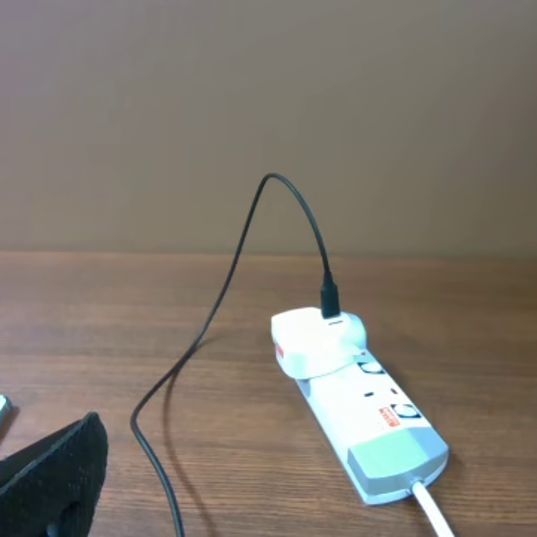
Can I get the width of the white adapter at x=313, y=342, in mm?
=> 63 millimeters, roughly.
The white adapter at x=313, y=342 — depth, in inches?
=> The camera is 14.2 inches from the white adapter at x=313, y=342.
